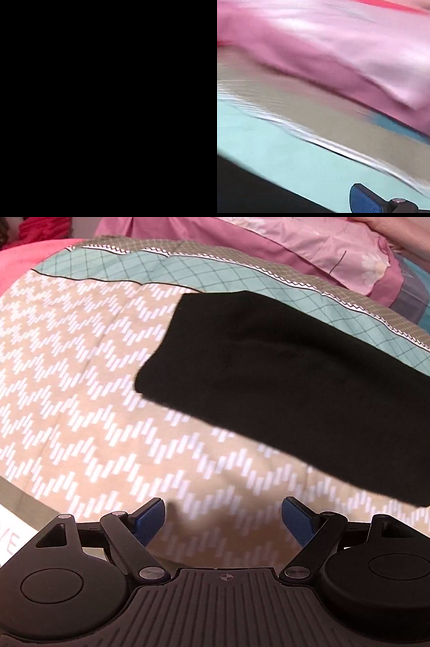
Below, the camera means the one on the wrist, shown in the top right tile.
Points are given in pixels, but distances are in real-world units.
The spot at [230, 128] lies at a distance from the spot at [416, 127] of about 57.7 centimeters.
From the look of it, the spot at [385, 97] is 75.5 centimeters from the camera.
The spot at [338, 173] is at a depth of 29.9 centimeters.
The camera sees the spot at [416, 127] at a depth of 74.4 centimeters.
Along the camera's viewing axis, the spot at [265, 151] is 32.0 centimeters out.
